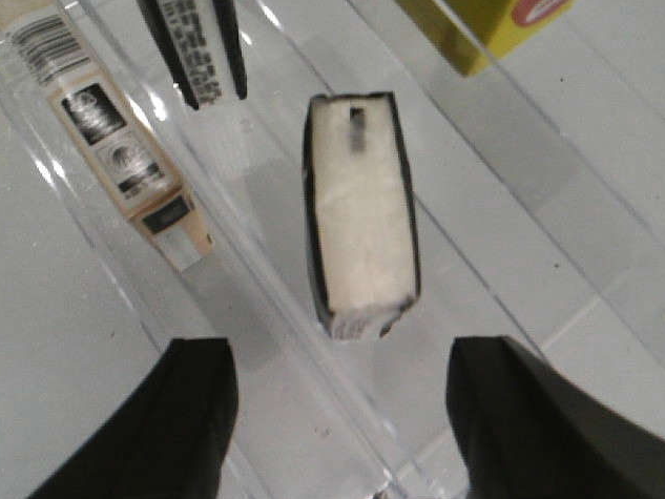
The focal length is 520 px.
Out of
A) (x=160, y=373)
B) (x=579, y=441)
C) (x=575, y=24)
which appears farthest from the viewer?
(x=575, y=24)

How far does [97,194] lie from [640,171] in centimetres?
30.7

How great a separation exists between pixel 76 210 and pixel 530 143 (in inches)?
10.09

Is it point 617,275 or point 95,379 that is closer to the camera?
point 95,379

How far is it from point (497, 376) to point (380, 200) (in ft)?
0.159

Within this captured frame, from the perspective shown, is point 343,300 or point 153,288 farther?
point 153,288

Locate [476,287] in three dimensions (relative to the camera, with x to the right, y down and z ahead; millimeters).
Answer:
(78, 20, 280)

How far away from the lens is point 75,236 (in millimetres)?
268

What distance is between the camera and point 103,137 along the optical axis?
19.0cm

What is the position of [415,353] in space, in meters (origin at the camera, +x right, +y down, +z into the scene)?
(0.043, 0.053, 0.268)

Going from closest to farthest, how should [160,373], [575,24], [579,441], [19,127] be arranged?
[579,441] < [160,373] < [19,127] < [575,24]

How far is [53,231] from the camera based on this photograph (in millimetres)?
268

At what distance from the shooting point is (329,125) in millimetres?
129

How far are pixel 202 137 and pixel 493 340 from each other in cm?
22.0

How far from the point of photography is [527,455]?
81 millimetres

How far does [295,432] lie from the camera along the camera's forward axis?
0.253 metres

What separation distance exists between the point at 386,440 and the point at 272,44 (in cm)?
22.9

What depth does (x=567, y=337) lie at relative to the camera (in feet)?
0.910

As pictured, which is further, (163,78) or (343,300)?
(163,78)

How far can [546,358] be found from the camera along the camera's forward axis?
273mm

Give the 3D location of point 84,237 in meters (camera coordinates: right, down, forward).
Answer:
(-0.128, -0.006, 0.268)

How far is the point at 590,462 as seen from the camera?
0.073 m

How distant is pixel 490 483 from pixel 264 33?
28.5cm
